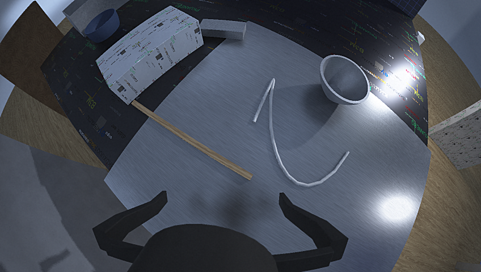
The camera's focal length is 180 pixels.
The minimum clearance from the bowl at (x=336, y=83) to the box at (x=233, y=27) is 14.5 cm.
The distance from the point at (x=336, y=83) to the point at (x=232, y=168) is 21.8 cm.
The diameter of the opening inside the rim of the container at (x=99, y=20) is 9.6 cm.
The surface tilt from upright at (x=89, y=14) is 0 deg.
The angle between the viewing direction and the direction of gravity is 18 deg.
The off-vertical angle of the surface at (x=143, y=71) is 0 deg.
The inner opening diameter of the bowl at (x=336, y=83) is 7.9 cm.
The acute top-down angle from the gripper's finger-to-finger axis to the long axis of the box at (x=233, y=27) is 12 deg.
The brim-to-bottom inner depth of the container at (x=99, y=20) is 3.5 cm.
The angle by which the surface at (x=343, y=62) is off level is 72 deg.
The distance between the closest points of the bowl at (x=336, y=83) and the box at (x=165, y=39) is 20.1 cm.
